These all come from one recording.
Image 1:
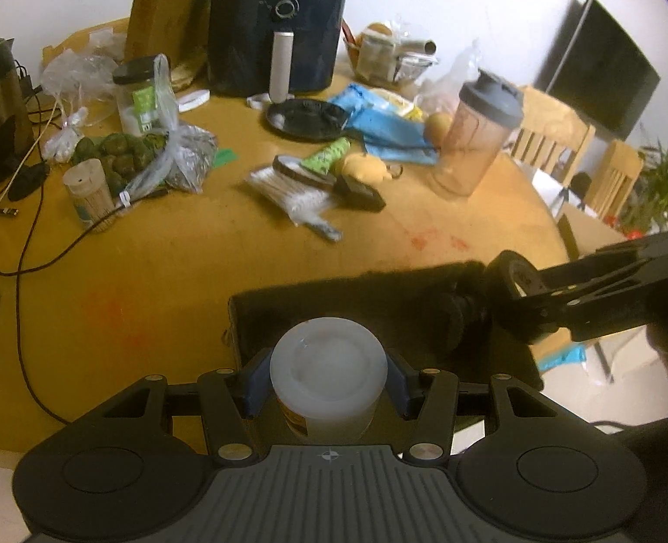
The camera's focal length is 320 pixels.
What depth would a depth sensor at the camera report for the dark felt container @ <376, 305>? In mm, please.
The z-distance from the camera to the dark felt container @ <376, 305> is 271 mm.
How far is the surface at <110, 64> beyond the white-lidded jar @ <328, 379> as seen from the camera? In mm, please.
Relative to the white-lidded jar @ <328, 379>, the surface at <110, 64> is further back by 293 mm.
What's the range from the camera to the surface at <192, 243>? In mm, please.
The surface at <192, 243> lies at roughly 311 mm from the camera.
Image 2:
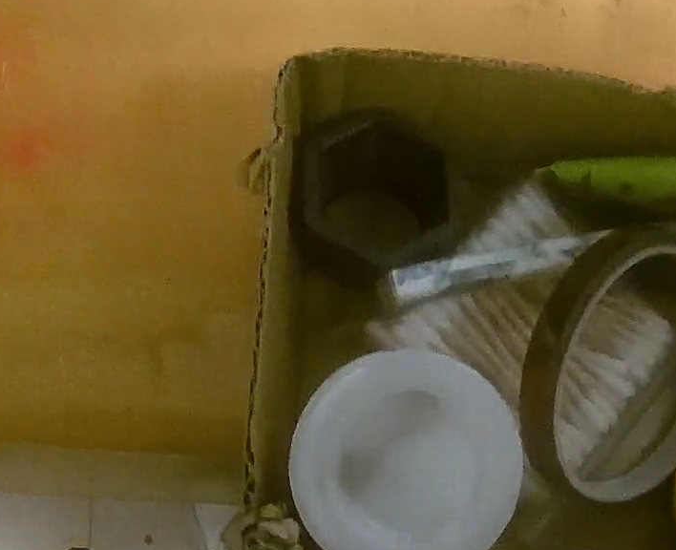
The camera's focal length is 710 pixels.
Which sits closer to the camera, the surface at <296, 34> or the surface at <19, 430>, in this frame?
Looking at the surface at <296, 34> and the surface at <19, 430>, the camera sits closer to the surface at <19, 430>.
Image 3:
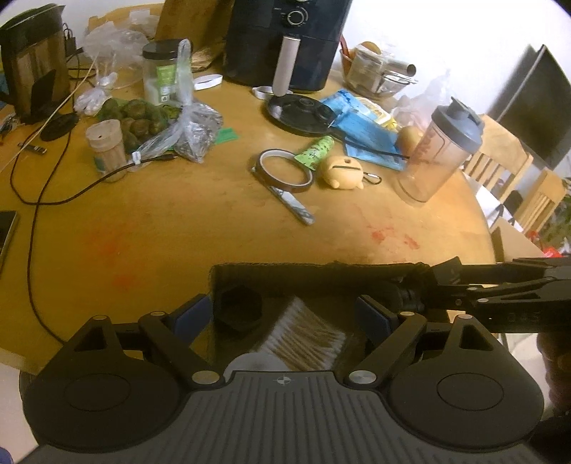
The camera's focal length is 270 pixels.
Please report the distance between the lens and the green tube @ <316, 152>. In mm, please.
The distance from the camera to the green tube @ <316, 152> comes out to 385 mm.
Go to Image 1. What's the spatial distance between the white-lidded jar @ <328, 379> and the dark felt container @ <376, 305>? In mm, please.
A straight line from the white-lidded jar @ <328, 379> to the dark felt container @ <376, 305> would be 153 mm long.
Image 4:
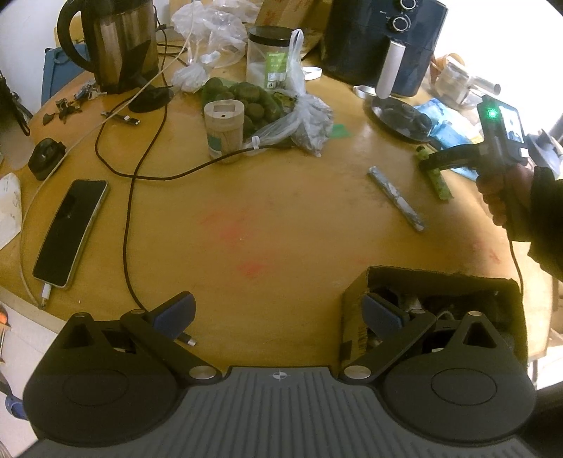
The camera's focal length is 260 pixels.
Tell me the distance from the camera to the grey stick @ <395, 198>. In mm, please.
The grey stick @ <395, 198> appears at a camera distance of 324 mm.
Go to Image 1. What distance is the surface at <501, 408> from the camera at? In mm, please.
Looking through the camera, the surface at <501, 408> is about 73 mm away.
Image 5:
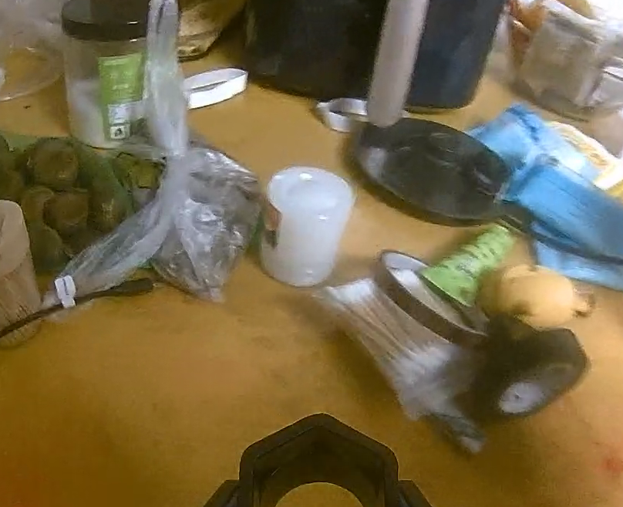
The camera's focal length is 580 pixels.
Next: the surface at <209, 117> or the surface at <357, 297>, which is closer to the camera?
Of the surface at <209, 117> and the surface at <357, 297>, the one in front from the camera's view is the surface at <357, 297>.
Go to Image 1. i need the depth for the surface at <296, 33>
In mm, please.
The range from the camera to the surface at <296, 33> is 425 mm.
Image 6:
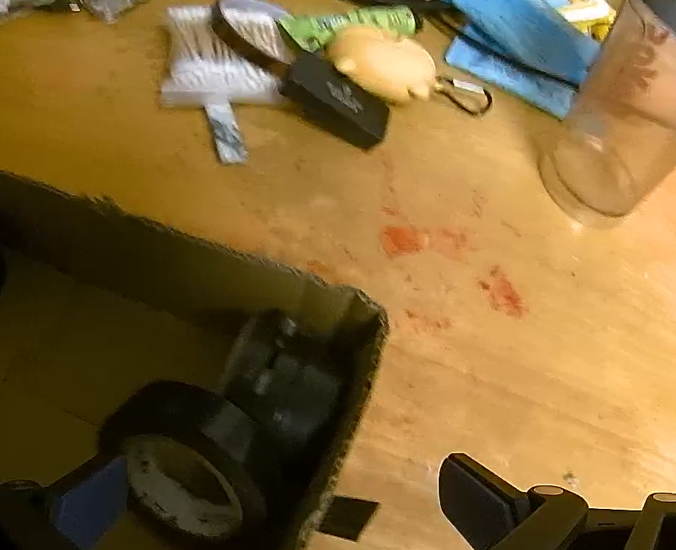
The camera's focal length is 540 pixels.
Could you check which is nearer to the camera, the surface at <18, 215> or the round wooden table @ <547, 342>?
Weighing the surface at <18, 215> against the round wooden table @ <547, 342> for camera distance, the nearer is the surface at <18, 215>.
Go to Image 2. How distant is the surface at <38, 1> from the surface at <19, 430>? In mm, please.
In the real scene, the surface at <19, 430> and the surface at <38, 1> are separated by 150 mm, point to point.
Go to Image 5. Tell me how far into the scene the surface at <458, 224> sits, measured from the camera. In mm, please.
The camera sees the surface at <458, 224> at a depth of 437 mm.
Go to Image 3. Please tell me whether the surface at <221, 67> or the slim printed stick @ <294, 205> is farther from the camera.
Measured from the camera, the farther of the surface at <221, 67> and the slim printed stick @ <294, 205> is the surface at <221, 67>.
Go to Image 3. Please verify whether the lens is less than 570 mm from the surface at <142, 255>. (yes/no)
Yes.
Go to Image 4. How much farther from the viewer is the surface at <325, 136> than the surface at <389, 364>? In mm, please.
Measured from the camera, the surface at <325, 136> sits behind the surface at <389, 364> by 298 mm.
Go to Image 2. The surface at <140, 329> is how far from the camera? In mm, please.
Along the camera's viewing axis, the surface at <140, 329> is 205 mm out.
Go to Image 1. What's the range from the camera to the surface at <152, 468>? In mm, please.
The image puts the surface at <152, 468> at a depth of 48 mm.
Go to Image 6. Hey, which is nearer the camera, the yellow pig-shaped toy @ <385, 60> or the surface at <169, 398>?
Of the yellow pig-shaped toy @ <385, 60> and the surface at <169, 398>, the camera is closer to the surface at <169, 398>.
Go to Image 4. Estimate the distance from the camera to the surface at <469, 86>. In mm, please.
The surface at <469, 86> sits 429 mm from the camera.
